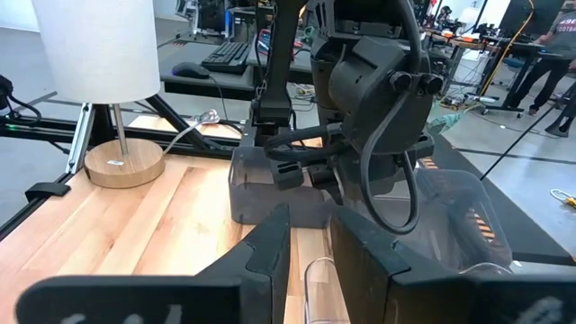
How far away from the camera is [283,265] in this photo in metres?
0.076

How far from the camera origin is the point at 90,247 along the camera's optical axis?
0.421m

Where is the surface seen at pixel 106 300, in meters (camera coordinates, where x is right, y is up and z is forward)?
(-0.021, -0.016, 0.034)

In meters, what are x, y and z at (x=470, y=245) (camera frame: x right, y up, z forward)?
(0.285, -0.127, 0.448)

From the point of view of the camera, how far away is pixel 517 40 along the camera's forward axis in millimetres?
3470

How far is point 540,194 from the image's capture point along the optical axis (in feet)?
7.582

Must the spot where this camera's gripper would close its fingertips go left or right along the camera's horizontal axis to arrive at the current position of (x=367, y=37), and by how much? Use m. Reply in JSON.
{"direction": "right", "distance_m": 0.053}

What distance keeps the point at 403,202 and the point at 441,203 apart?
6.8cm

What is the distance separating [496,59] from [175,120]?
4.345m

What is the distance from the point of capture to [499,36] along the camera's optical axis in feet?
11.812

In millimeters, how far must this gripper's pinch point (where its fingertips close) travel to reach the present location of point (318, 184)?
227

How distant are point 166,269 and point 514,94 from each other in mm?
4736

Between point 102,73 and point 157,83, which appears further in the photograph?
point 157,83

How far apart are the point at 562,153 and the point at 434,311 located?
4209 millimetres

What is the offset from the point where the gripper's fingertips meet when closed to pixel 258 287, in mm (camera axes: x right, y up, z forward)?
(-15, 0, -65)

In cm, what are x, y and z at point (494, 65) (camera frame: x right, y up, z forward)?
(261.3, 123.3, 361.5)

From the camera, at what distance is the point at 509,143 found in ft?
10.323

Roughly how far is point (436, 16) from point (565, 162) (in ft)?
8.739

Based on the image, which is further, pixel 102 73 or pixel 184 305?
pixel 102 73

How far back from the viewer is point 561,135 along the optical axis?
3458 mm

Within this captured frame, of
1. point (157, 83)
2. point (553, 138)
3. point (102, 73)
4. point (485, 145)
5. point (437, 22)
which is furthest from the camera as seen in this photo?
point (437, 22)

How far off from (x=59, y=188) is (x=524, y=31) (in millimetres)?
4599

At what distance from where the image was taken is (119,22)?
41.2 centimetres

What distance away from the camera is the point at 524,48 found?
11.328 feet

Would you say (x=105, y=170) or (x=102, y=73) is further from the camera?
(x=105, y=170)

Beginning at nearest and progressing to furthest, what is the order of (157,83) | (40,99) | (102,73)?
(102,73) → (157,83) → (40,99)

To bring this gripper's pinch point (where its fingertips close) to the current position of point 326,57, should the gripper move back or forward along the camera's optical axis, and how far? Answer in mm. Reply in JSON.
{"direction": "forward", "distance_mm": 141}
